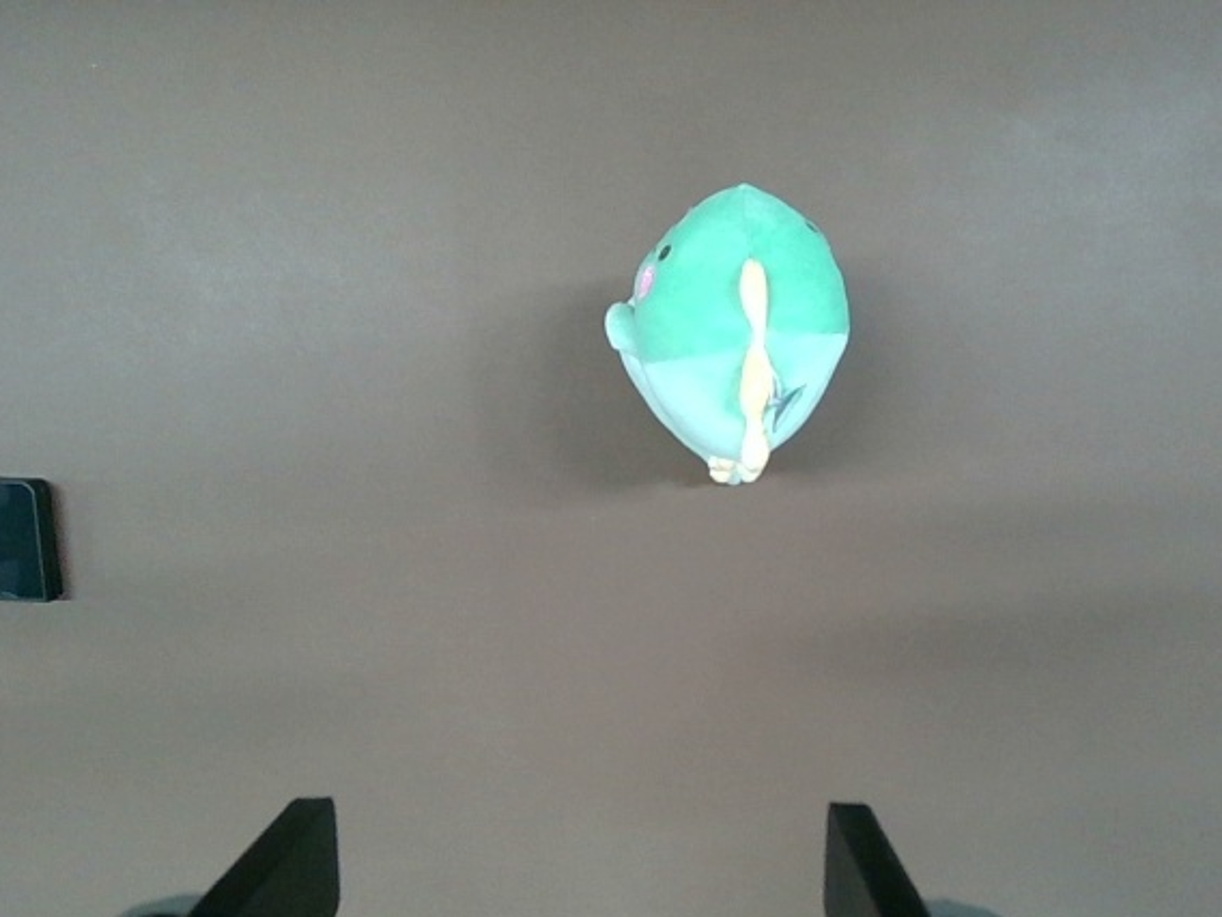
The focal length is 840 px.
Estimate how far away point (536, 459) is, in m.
0.560
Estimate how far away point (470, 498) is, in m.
0.565
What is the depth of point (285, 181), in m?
0.527
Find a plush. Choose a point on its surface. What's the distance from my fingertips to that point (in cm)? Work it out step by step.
Where the fingertips would meet: pixel (589, 823), depth: about 16.4 cm
Plush: pixel (728, 334), depth: about 36.8 cm
Forward = object depth - fingertip depth = 36.8 - 16.4 = 20.4 cm
Right of the fingertips: about 4.8 cm
Down from the fingertips: about -14.2 cm
Total distance = sqrt(forward^2 + right^2 + down^2) = sqrt(20.4^2 + 4.8^2 + (-14.2)^2) = 25.3 cm
